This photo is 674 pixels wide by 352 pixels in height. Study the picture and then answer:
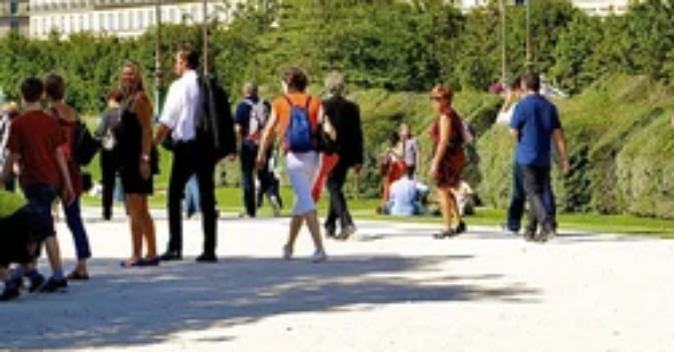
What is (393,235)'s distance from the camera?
26.5 meters

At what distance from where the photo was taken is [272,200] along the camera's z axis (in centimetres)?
3256

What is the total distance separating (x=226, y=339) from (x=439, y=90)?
1084 centimetres

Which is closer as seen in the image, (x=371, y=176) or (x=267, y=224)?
(x=267, y=224)

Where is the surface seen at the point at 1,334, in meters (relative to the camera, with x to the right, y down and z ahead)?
(-2.12, 1.01, 17.31)

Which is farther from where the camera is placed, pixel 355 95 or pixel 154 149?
pixel 355 95

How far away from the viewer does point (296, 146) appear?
72.5 ft

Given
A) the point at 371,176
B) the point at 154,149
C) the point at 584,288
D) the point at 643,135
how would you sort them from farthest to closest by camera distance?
the point at 371,176 > the point at 643,135 > the point at 154,149 > the point at 584,288

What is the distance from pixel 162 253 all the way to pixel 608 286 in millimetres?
5621

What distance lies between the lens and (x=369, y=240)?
25.6 meters

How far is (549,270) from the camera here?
21286 mm

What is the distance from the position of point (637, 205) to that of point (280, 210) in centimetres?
500

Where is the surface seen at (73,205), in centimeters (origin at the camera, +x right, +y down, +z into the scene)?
(-202, 23, 2097)

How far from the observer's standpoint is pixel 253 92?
33774 mm

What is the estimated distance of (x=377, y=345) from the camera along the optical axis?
1591cm

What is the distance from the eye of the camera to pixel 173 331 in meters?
17.1

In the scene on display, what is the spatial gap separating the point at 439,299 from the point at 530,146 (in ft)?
18.1

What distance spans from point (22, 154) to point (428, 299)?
3.30 m

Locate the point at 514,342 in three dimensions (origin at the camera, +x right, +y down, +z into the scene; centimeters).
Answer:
(102, 96, 1594)

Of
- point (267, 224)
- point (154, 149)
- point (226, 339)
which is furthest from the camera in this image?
point (267, 224)

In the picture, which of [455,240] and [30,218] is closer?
[30,218]

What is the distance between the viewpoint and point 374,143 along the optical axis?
141 feet

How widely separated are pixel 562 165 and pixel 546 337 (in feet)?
27.0
